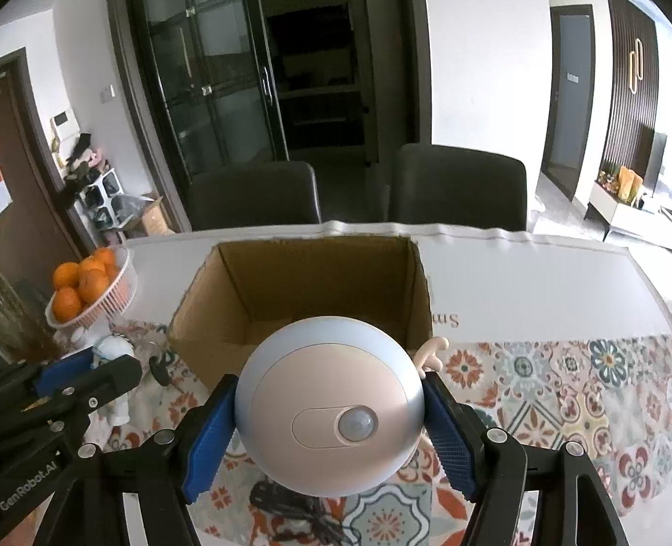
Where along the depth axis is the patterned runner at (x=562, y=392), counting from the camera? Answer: approximately 0.285 m
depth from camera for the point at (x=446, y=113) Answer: approximately 1.109 m
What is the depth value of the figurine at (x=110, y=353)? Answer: approximately 0.116 m
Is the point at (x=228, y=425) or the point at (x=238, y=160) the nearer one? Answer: the point at (x=228, y=425)
